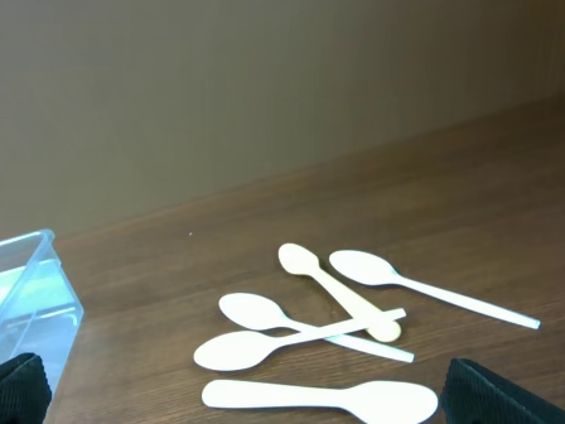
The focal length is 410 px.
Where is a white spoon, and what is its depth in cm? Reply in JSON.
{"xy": [356, 264], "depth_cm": 39.4}
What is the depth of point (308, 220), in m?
0.495
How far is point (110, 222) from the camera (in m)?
0.638
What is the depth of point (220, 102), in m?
0.567
